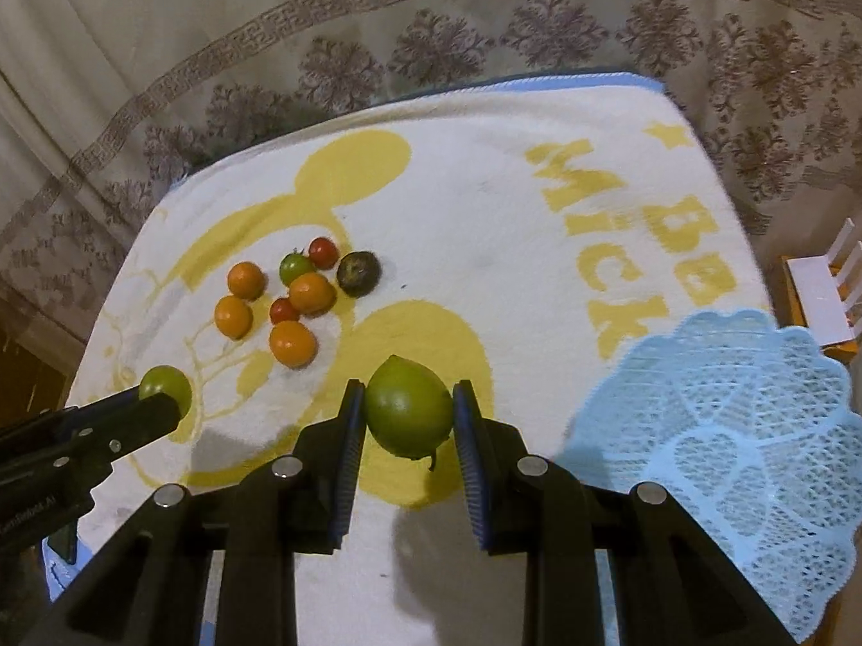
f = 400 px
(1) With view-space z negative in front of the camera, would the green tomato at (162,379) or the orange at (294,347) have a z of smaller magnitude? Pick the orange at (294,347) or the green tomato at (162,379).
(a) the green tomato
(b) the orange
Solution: (a)
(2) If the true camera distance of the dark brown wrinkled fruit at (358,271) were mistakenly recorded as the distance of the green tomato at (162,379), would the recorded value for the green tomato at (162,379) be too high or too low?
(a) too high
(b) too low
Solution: (a)
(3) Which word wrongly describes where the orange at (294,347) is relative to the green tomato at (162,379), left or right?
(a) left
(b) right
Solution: (a)
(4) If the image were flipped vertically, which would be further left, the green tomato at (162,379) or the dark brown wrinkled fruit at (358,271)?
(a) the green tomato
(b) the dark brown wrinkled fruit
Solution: (a)
